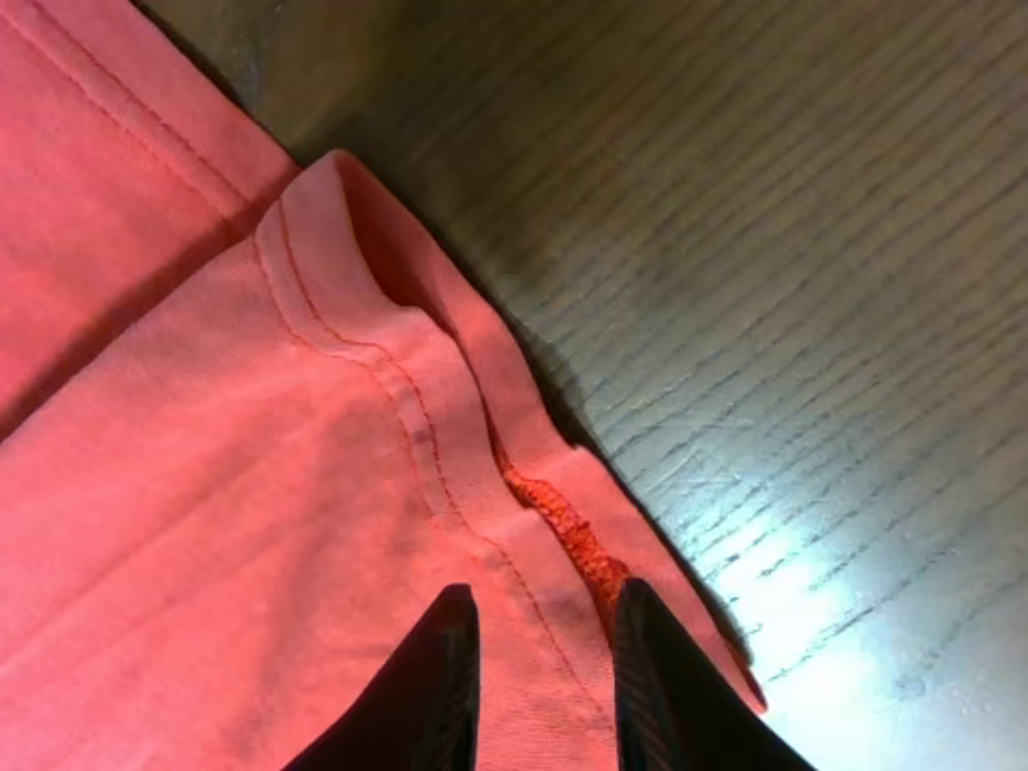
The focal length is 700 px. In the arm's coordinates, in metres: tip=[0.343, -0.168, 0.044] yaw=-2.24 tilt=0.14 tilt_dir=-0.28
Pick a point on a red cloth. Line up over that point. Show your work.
Red cloth: pixel (255, 450)
Spot straight below the gripper: (556, 475)
Offset right in the picture ~ -0.064 m
Offset up in the picture ~ 0.003 m
Picture right, in the arm's axes = (cos(yaw), sin(yaw)) = (cos(-2.24), sin(-2.24)) = (-0.620, -0.784)
Picture up, in the arm's axes = (-sin(yaw), cos(yaw)) = (0.784, -0.620)
Move = offset right * picture right + offset up * picture up = -0.064 * (-0.620, -0.784) + 0.003 * (0.784, -0.620) = (0.042, 0.048) m
Goal = tip + move = (0.343, -0.168) + (0.042, 0.048) = (0.385, -0.120) m
Length of the move = sqrt(0.042**2 + 0.048**2) = 0.064 m
Lined up before the move (within 0.02 m)? 0.064 >= 0.02, so no
